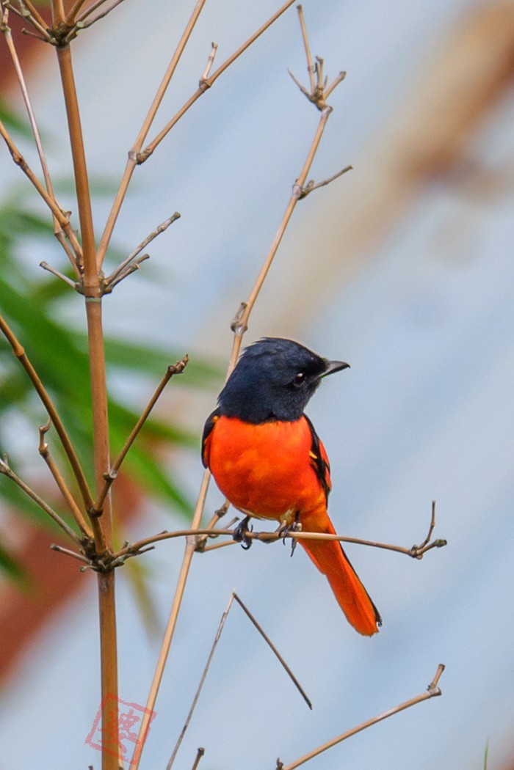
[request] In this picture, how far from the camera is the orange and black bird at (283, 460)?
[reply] about 827 millimeters
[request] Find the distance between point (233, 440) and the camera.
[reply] about 832 millimeters
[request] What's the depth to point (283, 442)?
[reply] about 840 millimeters
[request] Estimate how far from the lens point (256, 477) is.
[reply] about 818 millimeters
